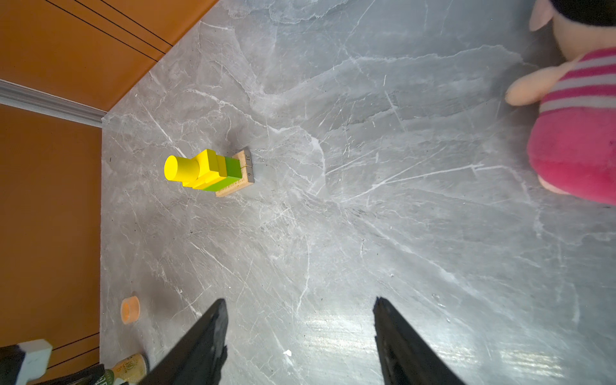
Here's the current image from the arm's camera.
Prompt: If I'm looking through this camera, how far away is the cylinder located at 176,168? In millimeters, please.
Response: 267 millimeters

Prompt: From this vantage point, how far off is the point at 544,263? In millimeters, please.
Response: 173 millimeters

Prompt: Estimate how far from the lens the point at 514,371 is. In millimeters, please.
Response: 176 millimeters

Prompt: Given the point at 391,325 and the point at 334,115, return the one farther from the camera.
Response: The point at 334,115

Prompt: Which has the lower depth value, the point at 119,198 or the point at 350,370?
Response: The point at 350,370

